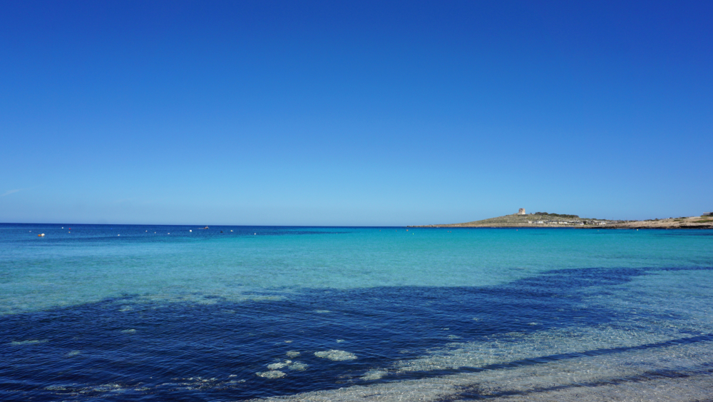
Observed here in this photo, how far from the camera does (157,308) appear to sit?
54.6 ft

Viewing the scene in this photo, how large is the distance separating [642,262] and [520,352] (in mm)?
33377

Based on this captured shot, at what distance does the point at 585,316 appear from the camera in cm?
1534

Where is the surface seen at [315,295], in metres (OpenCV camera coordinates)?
(-2.10, 4.83, 19.95)

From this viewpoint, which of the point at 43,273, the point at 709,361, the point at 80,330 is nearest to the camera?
the point at 709,361

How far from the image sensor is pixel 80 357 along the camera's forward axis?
10680 mm

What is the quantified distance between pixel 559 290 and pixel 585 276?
747 cm

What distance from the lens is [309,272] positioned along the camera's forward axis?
96.2 ft

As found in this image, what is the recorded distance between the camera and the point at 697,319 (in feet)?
48.5

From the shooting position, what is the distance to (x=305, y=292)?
20.8 meters

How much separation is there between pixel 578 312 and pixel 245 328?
13286 mm

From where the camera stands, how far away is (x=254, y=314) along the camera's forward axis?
15734mm

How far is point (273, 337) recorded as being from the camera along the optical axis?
12.5 metres

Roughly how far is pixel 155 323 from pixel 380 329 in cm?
820

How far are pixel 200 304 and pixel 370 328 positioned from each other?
8.48 meters

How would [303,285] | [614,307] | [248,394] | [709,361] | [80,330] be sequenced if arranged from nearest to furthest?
[248,394], [709,361], [80,330], [614,307], [303,285]

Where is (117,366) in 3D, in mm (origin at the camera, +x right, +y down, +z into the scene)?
(-6175, 4270, 10047)

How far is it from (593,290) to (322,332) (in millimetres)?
16292

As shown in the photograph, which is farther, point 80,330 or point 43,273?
point 43,273

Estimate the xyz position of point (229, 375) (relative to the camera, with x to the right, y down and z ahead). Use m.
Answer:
(-3.09, 4.23, 9.46)

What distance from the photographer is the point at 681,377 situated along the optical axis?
9258 millimetres

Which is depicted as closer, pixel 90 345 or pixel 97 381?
pixel 97 381

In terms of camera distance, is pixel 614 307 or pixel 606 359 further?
pixel 614 307
